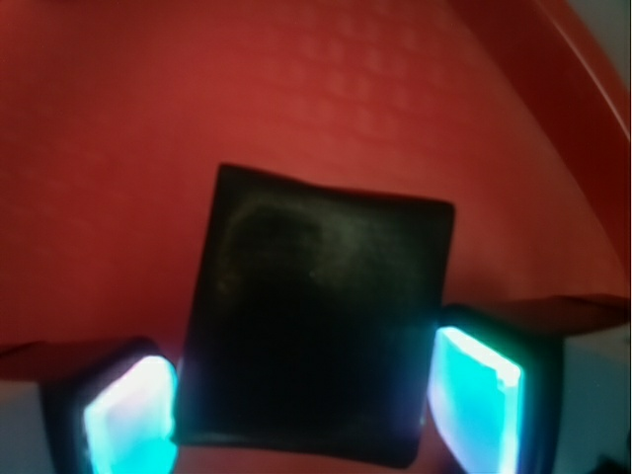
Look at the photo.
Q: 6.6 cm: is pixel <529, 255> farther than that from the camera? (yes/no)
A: Yes.
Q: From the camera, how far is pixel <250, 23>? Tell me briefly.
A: Pixel <250, 23> sits about 8.4 cm away.
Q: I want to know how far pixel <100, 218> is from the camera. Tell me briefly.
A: Its depth is about 8.2 cm.
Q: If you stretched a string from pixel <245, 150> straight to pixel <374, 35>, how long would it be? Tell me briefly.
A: It's about 4.7 cm.
